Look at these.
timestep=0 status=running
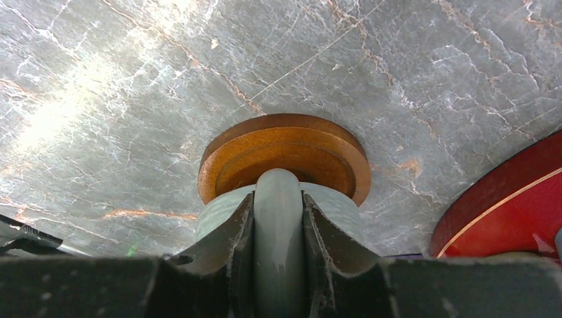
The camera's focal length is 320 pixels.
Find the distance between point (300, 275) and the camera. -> 102 mm.
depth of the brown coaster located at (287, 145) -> 173 mm.
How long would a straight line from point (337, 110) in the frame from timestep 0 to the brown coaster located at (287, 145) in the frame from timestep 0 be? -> 33 mm.
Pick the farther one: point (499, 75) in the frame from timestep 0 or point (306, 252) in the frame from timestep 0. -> Point (499, 75) in the frame from timestep 0.
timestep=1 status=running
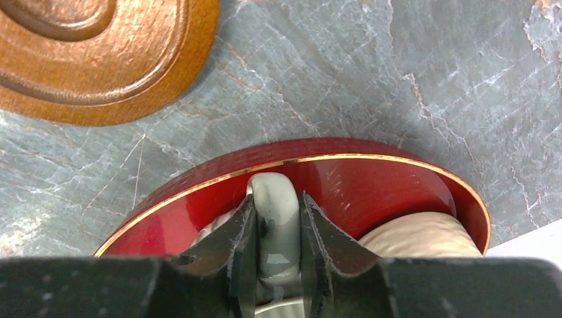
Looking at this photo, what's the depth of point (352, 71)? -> 152 mm.
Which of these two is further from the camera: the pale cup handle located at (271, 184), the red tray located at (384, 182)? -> The red tray.
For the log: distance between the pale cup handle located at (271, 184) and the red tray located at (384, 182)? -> 91 mm.
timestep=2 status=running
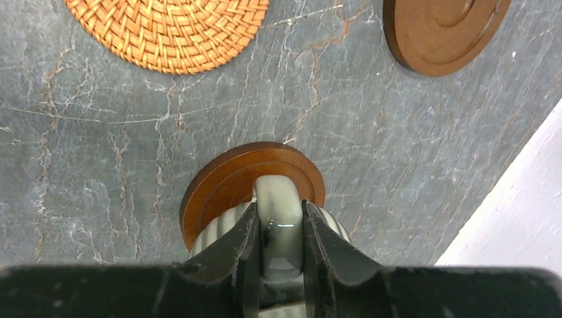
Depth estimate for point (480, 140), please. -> 318 mm.
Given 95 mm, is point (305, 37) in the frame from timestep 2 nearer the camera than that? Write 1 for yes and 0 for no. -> 0
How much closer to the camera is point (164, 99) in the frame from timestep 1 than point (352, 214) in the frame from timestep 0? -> 44 mm.
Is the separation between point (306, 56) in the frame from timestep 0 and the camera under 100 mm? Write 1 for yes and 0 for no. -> 0
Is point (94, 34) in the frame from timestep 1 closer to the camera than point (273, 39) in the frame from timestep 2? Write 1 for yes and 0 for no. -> 1
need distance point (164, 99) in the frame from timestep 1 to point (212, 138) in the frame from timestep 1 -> 36 mm.
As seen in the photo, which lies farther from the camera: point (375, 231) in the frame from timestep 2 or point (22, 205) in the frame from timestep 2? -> Point (375, 231) in the frame from timestep 2.
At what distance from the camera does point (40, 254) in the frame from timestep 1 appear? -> 194 mm.
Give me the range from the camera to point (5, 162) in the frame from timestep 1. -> 151 mm.
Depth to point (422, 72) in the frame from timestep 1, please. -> 160 mm.
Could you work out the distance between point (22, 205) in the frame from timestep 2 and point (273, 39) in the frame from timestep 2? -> 168 mm.
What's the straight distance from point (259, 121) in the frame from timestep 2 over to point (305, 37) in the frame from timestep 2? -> 59 mm.
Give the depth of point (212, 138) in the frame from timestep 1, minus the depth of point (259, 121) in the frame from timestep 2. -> -44 mm.
